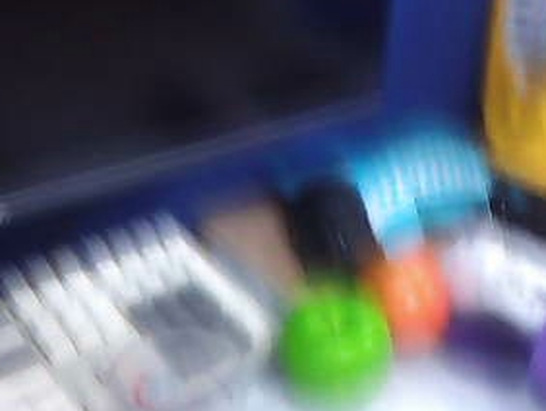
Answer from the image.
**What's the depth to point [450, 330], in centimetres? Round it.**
About 64cm

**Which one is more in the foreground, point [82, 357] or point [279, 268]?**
Point [82, 357]

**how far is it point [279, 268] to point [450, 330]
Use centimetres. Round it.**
About 15cm

